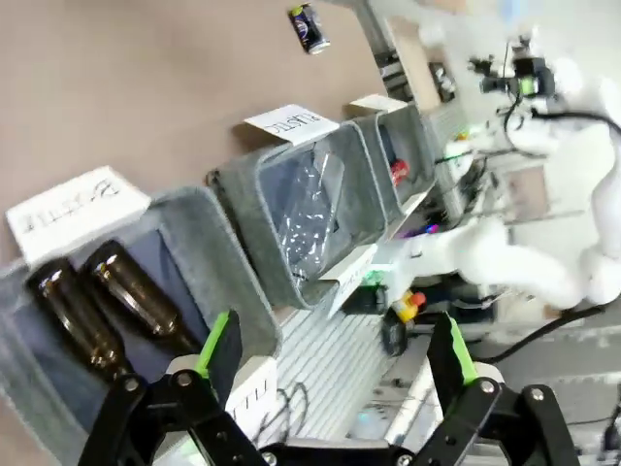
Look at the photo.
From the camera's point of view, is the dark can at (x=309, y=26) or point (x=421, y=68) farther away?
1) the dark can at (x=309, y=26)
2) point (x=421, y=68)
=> 2
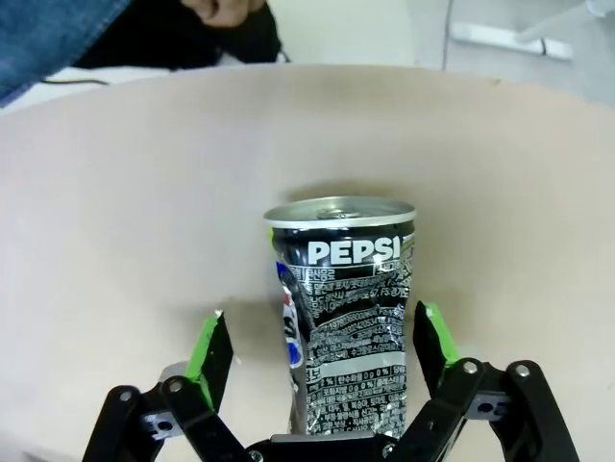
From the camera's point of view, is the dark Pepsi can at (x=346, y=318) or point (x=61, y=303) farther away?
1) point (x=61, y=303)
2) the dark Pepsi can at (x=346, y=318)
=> 1
